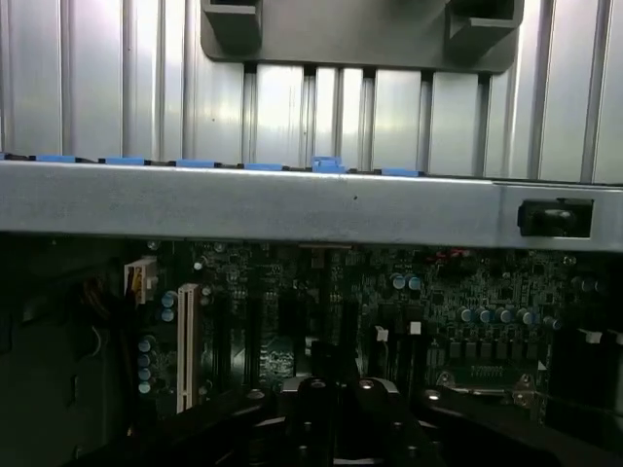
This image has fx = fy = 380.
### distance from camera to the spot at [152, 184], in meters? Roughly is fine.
0.09 meters

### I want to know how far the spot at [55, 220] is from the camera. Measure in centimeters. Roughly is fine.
9 centimeters

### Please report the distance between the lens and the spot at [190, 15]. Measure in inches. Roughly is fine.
10 inches

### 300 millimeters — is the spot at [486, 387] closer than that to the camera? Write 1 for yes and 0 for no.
1

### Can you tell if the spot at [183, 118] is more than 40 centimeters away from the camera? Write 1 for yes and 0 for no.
0

